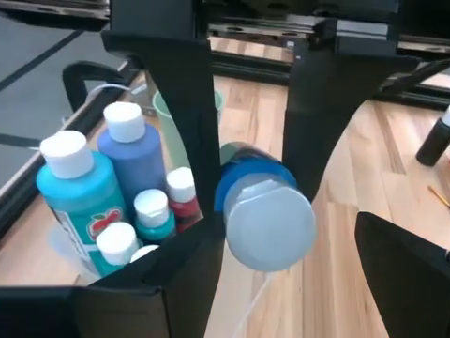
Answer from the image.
**Tell me the horizontal and vertical moves to align the end effector with the cap seen at (65, 150). In cm, please.**
left by 14.5, then up by 0.0

**Camera view: the blue bottle seen at (77, 184) left or right of the gripper?**
left

**From the fingertips, how far forward (along the gripper axis) is the blue bottle seen at (77, 184)? In cm, please. Digits only.**
9.6

**So how far away from us is the cap seen at (65, 150) in this picture? In cm, please. Digits only.**
20.0

